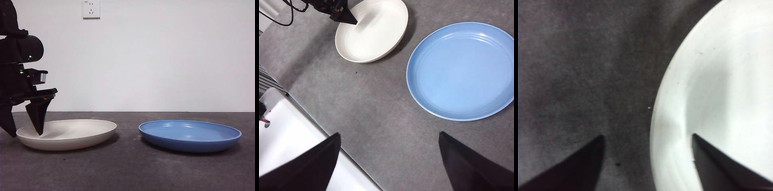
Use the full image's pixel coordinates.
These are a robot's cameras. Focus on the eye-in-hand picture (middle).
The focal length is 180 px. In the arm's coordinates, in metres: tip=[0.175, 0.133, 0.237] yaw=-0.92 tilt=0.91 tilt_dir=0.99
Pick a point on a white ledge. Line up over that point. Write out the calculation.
White ledge: pixel (291, 139)
Spot straight below the gripper: (439, 166)
Error right in the picture ~ -0.340 m
Error up in the picture ~ 0.067 m
Picture right, in the arm's axes = (cos(yaw), sin(yaw)) = (cos(-0.92), sin(-0.92)) = (0.606, -0.796)
Picture up, in the arm's axes = (-sin(yaw), cos(yaw)) = (0.796, 0.606)
Move = error right * picture right + error up * picture up = -0.340 * (0.606, -0.796) + 0.067 * (0.796, 0.606) = (-0.153, 0.311) m
Target = tip + move = (0.175, 0.133) + (-0.153, 0.311) = (0.022, 0.444) m
Distance to move = sqrt((-0.153)**2 + 0.311**2) = 0.347 m
Lined up before the move (within 0.02 m)? 0.347 >= 0.02, so no
